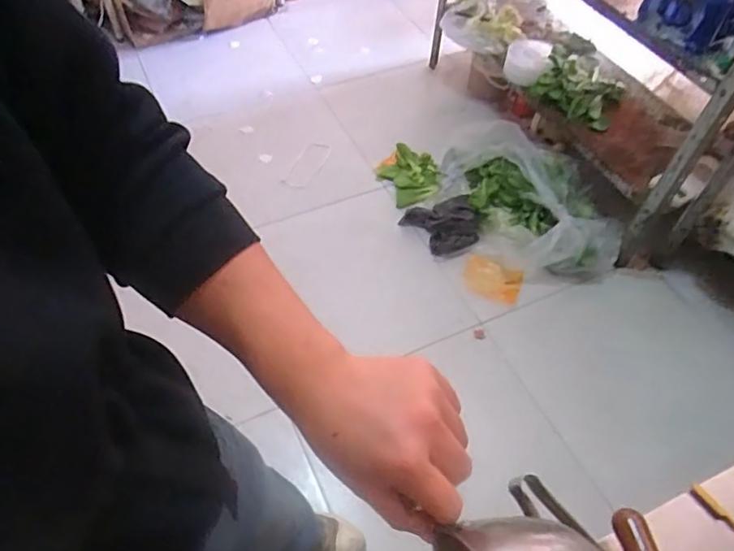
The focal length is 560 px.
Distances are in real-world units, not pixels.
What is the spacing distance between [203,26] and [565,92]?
1461 millimetres

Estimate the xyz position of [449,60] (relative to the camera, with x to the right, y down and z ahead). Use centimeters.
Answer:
(32.6, -85.0, 223.3)

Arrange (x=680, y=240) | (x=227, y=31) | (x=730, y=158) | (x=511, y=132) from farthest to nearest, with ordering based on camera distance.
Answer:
1. (x=227, y=31)
2. (x=511, y=132)
3. (x=680, y=240)
4. (x=730, y=158)

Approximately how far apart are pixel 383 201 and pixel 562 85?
0.647 m

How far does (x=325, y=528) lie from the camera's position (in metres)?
1.177

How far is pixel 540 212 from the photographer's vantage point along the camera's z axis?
5.703 feet

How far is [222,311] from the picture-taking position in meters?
0.354

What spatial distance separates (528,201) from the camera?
5.792ft

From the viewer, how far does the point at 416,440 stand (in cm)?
32.0

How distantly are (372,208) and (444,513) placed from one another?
1518 millimetres

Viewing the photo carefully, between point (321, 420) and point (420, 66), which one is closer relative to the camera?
point (321, 420)

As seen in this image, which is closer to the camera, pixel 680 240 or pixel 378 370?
pixel 378 370

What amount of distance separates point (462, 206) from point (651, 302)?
1.994ft

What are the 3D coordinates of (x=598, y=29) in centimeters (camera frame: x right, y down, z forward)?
(78.1, -82.8, 192.1)

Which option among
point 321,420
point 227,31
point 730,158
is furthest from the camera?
point 227,31

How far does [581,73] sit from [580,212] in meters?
0.460

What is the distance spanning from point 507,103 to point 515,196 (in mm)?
534

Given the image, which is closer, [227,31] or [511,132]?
[511,132]

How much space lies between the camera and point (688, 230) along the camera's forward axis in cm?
160.7

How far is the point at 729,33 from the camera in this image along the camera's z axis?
1.307 meters

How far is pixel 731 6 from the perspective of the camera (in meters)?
1.254

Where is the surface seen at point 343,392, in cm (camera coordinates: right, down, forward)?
(-1.5, 7.1, 34.2)

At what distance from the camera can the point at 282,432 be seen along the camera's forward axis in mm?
1348
